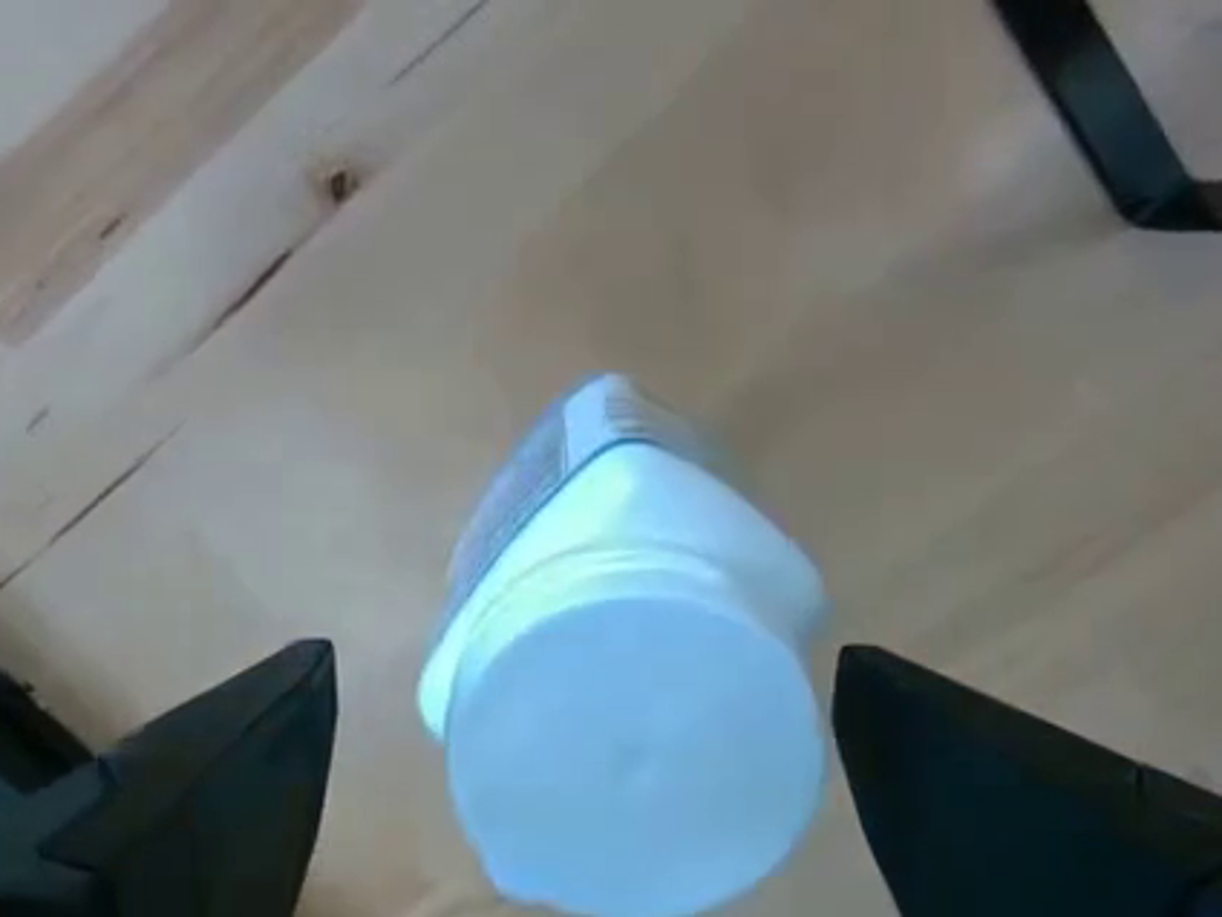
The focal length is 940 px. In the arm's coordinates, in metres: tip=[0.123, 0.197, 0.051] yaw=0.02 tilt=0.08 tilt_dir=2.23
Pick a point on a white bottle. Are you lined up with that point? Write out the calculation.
White bottle: at (621, 693)
Going straight down, the gripper lands at: (605, 690)
Gap right in the image ≈ 0.000 m
Gap up in the image ≈ 0.009 m
Image right, in the arm's axes = (cos(yaw), sin(yaw)) = (cos(0.02), sin(0.02)) = (1.000, 0.020)
Image up, in the arm's axes = (-sin(yaw), cos(yaw)) = (-0.020, 1.000)
Move = gap right · image right + gap up · image up = 0.000 · (1.000, 0.020) + 0.009 · (-0.020, 1.000) = (0.000, 0.009) m
New position = tip + move = (0.123, 0.197) + (0.000, 0.009) = (0.123, 0.206) m
Distance to move = √(0.000² + 0.009²) = 0.009 m
Lined up (within 0.02 m)? 0.009 < 0.02, so yes
